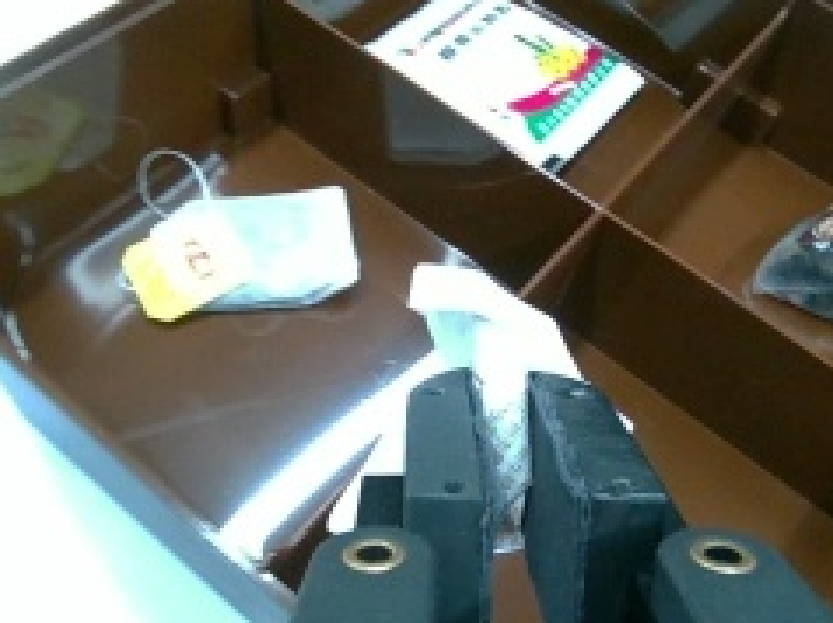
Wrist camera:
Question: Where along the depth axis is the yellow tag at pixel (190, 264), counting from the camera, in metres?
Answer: 0.217

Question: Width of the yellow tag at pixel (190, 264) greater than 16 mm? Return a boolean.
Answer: True

